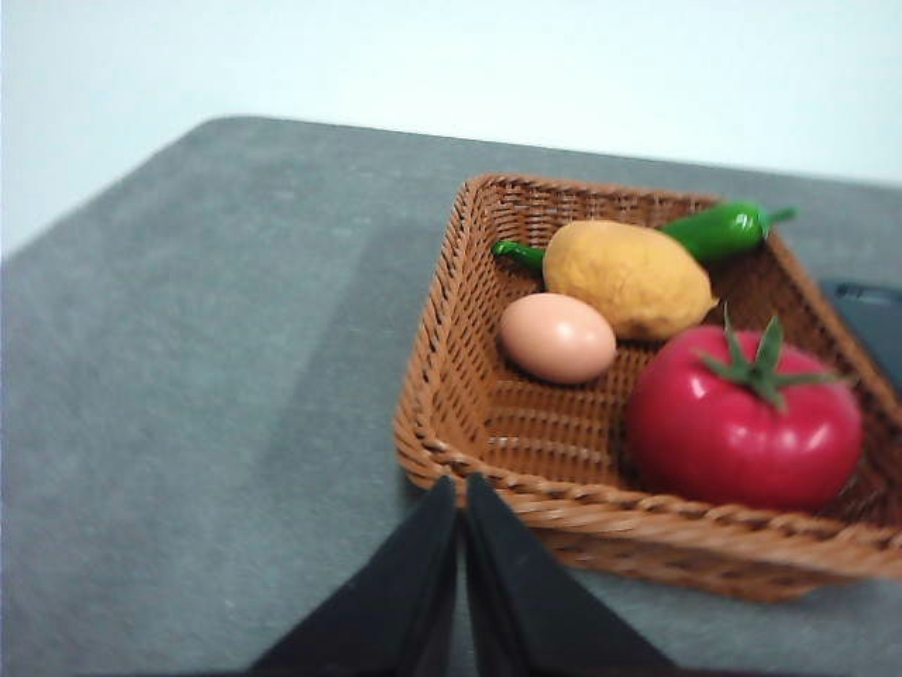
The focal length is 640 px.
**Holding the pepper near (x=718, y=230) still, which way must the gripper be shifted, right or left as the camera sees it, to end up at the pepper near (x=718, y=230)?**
Right

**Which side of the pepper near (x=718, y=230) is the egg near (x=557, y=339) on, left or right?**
Left

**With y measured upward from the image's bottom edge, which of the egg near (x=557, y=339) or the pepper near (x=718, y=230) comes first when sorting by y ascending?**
The egg

